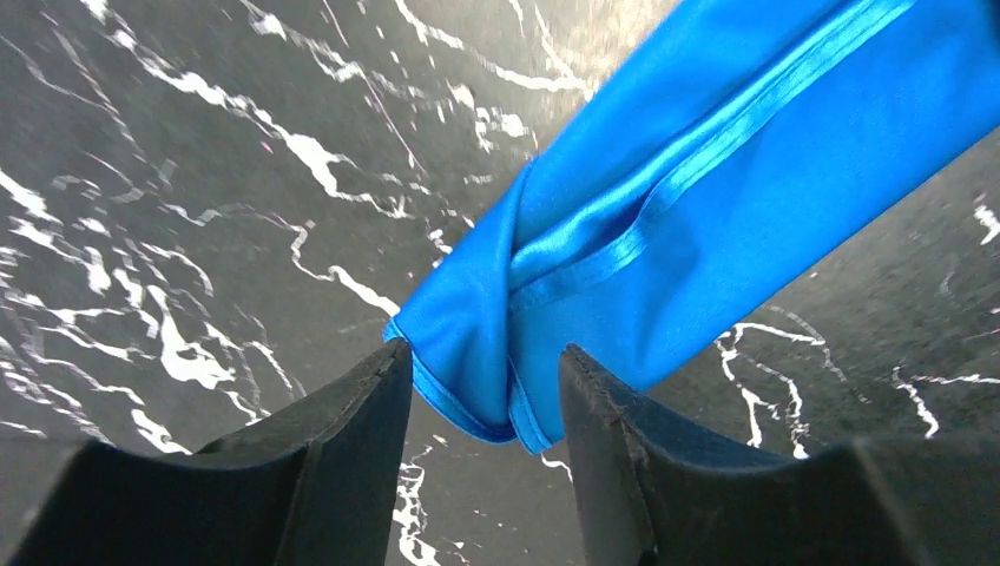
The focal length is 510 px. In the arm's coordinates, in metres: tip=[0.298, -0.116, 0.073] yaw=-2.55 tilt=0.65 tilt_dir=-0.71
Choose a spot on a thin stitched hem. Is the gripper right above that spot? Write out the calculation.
Thin stitched hem: pixel (439, 397)
Spot straight below the gripper: (502, 315)
Gap right in the picture ~ -0.023 m
Gap up in the picture ~ -0.033 m
Picture right, in the arm's axes = (cos(yaw), sin(yaw)) = (cos(-2.55), sin(-2.55)) = (-0.830, -0.558)
Picture up, in the arm's axes = (-sin(yaw), cos(yaw)) = (0.558, -0.830)
Move = gap right * picture right + gap up * picture up = -0.023 * (-0.830, -0.558) + (-0.033) * (0.558, -0.830) = (0.001, 0.040) m
Target = tip + move = (0.298, -0.116) + (0.001, 0.040) = (0.299, -0.076) m
Length of the move = sqrt(0.001**2 + 0.040**2) = 0.040 m
Lined up (within 0.02 m)? 0.040 >= 0.02, so no
